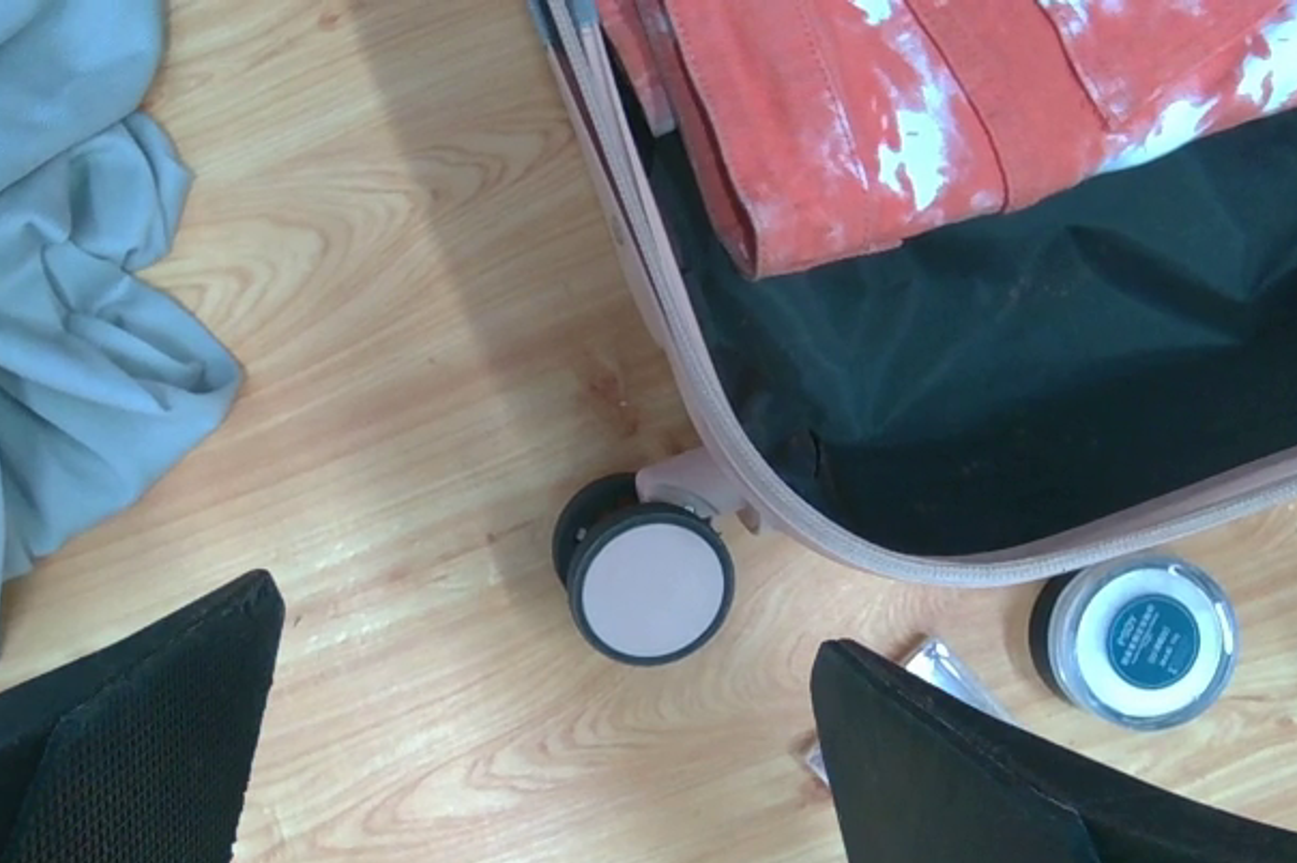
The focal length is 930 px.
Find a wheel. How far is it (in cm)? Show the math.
Position in the image: (640, 552)
Opposite edges: (556, 529), (721, 626)
Size in pixels = √((721 − 556)² + (626 − 529)²) = 191 px
Real size ≈ 6.6 cm
Depth = focal length × real size ÷ size in pixels = 930 × 6.6 ÷ 191 = 32.1 cm
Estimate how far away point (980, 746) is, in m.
0.10
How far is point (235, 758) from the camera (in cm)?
13.2
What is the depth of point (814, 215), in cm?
28.8
